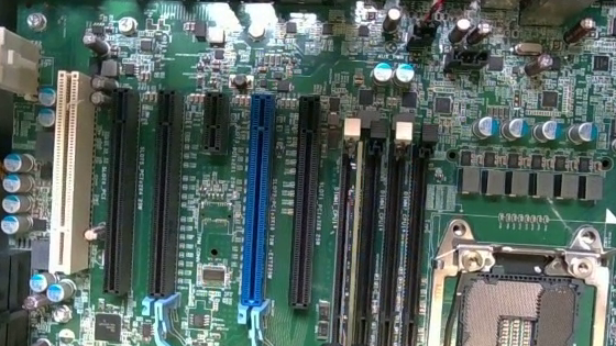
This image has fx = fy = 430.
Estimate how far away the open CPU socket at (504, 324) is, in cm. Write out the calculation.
Actual size ≈ 7.7 cm
Edge pixels: (429, 320), (605, 331)
Size in the image = √((605 − 429)² + (331 − 320)²) = 176 px
Depth = focal length × actual size / size in the image = 430 × 7.7 / 176 = 18.8 cm
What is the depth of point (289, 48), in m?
0.192
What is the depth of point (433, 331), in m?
0.190
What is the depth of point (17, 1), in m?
0.194
